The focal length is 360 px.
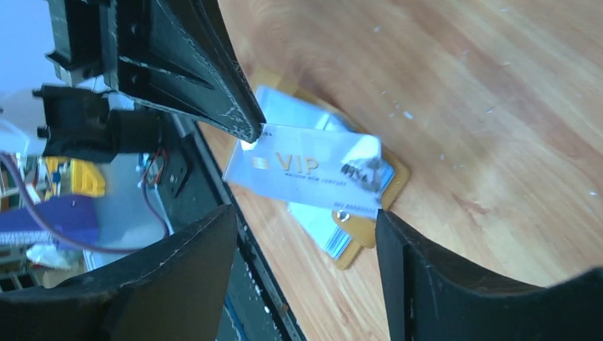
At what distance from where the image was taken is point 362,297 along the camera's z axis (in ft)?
0.94

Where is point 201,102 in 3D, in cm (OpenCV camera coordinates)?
(-5.5, -3.8, 20.4)

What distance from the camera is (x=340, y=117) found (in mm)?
286

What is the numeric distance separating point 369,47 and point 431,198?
4.76 inches

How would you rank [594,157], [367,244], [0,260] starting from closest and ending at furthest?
[594,157] < [367,244] < [0,260]

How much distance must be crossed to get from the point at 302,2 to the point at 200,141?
0.23m

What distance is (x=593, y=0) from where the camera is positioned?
171 millimetres

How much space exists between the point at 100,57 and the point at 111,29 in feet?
0.07

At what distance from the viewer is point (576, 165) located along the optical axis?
0.18 m

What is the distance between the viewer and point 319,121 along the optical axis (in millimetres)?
294

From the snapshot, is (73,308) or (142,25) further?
(142,25)

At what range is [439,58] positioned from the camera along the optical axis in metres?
0.23

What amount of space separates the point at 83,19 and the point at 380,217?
167 mm

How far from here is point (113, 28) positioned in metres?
0.18

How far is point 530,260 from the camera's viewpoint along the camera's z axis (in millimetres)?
196

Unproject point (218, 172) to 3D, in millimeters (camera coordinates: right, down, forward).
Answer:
(-101, 2, 447)

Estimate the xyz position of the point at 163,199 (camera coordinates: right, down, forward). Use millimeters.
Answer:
(-201, 42, 541)

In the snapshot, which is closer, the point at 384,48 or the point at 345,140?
the point at 345,140

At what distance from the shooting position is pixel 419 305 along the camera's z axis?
0.276 ft

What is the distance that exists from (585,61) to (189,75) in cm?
20.3

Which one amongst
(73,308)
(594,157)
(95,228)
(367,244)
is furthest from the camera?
(95,228)

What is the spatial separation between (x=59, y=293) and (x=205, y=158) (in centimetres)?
40.7

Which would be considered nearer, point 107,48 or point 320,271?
point 107,48
